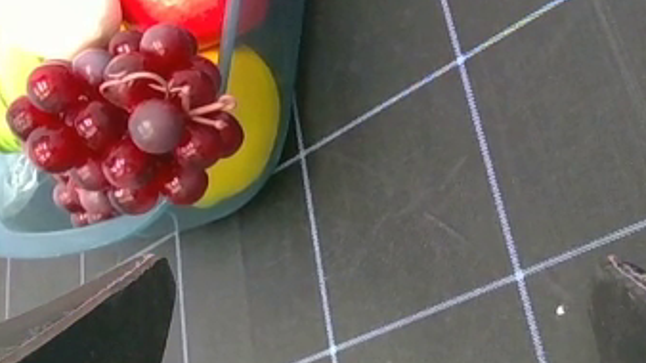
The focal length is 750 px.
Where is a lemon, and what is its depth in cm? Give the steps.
Position in the image: (255, 85)
Opposite edges: (231, 195), (263, 61)
Size in pixels = sqrt((263 - 231)^2 + (195 - 61)^2) = 138 px
Real size ≈ 7.0 cm
Distance from the camera = focal length * real size / size in pixels = 750 * 7.0 / 138 = 38.0 cm
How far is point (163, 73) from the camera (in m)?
0.293
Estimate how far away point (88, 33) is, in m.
0.342
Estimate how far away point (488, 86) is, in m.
0.338
